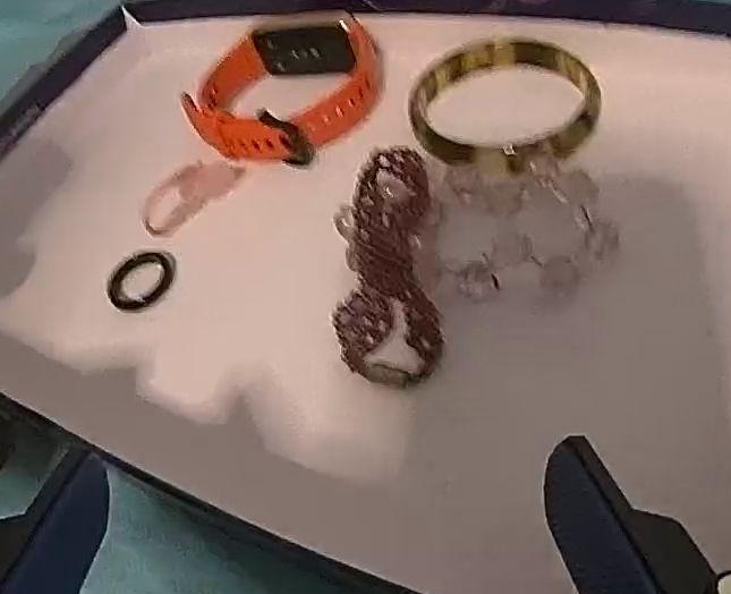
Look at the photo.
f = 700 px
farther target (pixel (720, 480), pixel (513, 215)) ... Pixel (513, 215)
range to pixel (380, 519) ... 14.7 centimeters
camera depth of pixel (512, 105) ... 21.8 centimeters
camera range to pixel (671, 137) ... 19.1 centimeters
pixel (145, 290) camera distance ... 21.0 centimeters
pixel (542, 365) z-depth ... 16.0 centimeters
